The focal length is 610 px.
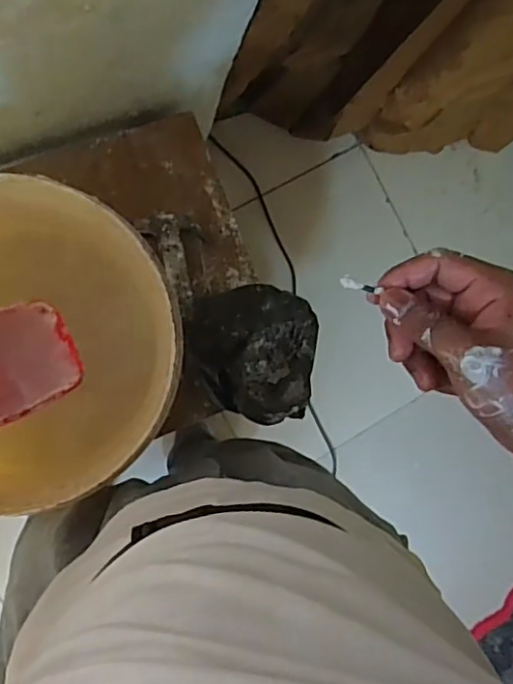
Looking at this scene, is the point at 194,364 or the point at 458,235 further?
the point at 458,235

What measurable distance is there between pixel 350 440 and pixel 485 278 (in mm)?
1129

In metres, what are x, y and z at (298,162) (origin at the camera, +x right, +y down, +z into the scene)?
(0.094, -0.408, 1.394)

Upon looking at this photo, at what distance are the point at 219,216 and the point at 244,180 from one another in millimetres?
456

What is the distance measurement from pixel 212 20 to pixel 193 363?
0.457 metres

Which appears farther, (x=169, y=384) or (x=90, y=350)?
(x=90, y=350)

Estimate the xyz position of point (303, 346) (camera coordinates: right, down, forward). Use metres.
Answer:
(0.068, 0.006, 0.879)

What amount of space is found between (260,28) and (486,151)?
846 millimetres

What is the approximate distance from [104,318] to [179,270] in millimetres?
133

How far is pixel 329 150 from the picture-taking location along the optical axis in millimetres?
1417

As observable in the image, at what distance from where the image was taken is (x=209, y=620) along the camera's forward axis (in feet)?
0.975

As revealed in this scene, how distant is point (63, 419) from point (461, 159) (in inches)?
42.27

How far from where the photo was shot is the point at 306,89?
1.166 m

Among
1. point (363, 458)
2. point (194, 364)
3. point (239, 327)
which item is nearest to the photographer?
point (239, 327)

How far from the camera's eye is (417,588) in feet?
1.557

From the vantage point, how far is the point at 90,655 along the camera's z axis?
0.313 metres

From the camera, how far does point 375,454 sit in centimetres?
138.2

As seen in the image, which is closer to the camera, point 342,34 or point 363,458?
point 342,34

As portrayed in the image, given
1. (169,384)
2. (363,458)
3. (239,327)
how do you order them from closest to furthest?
(169,384) → (239,327) → (363,458)

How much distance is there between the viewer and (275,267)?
1414 millimetres

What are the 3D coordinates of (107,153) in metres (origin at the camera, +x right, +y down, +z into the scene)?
(-0.222, -0.281, 0.912)

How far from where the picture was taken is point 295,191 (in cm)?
141.1

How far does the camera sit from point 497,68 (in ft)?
3.180
